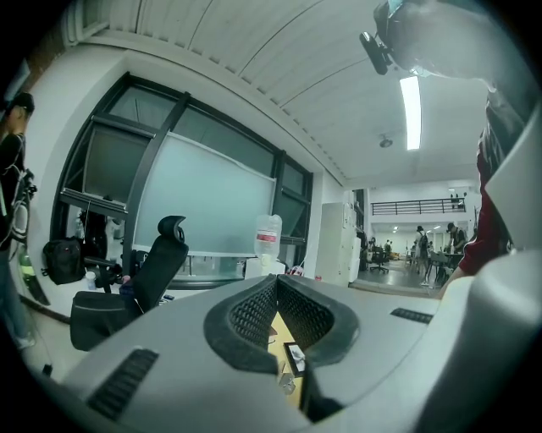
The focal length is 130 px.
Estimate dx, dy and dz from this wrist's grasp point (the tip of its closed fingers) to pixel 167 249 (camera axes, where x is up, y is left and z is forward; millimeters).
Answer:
(-183, 698, 576)

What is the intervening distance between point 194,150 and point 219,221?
87.9 centimetres

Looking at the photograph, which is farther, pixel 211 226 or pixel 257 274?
pixel 211 226

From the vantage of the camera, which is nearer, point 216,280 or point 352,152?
point 216,280

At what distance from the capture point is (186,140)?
1.174 m

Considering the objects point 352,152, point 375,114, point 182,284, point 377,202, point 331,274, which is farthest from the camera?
point 377,202

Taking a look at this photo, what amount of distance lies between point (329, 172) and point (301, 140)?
1155 mm

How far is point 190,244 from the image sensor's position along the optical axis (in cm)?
123.0

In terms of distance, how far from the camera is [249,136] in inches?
69.73

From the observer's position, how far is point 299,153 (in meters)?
2.155

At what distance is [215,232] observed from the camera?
4.674ft

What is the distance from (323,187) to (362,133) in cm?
123.0

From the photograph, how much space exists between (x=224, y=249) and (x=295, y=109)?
7.049 feet

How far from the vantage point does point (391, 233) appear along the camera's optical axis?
427.7 centimetres

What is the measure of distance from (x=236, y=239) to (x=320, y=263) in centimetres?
152.9

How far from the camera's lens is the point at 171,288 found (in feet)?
3.299

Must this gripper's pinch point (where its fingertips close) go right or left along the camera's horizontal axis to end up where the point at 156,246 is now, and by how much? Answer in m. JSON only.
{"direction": "left", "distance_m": 0.882}

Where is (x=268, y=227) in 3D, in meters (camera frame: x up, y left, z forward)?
(-0.126, 0.034, 1.232)

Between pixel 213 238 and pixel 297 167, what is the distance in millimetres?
2079

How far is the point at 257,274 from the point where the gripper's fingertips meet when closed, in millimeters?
1123

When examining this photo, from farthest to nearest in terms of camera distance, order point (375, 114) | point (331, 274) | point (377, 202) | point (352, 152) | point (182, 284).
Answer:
point (377, 202)
point (352, 152)
point (331, 274)
point (375, 114)
point (182, 284)

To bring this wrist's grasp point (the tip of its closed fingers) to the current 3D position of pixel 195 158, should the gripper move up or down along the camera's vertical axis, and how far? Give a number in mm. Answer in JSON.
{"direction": "up", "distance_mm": 686}

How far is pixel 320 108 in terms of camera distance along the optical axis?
4.684 ft

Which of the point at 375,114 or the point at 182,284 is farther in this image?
the point at 375,114

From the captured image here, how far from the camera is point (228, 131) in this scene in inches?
62.78

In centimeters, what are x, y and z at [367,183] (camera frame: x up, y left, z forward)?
(77.3, -243.9, 278.8)

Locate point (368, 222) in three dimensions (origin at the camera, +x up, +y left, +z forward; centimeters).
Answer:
(-40.8, -446.9, 512.6)
